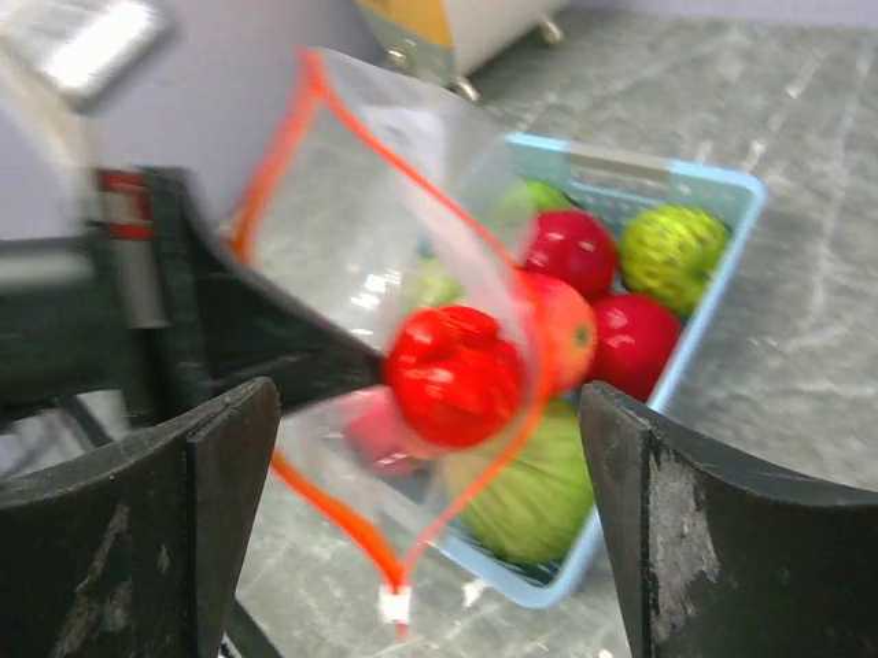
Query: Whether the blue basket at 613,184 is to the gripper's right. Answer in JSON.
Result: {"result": true}
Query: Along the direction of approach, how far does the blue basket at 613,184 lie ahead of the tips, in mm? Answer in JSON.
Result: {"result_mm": 263}
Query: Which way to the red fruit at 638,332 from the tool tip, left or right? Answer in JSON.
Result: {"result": "right"}
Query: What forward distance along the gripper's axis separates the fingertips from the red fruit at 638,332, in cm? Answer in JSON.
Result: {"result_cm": 12.4}
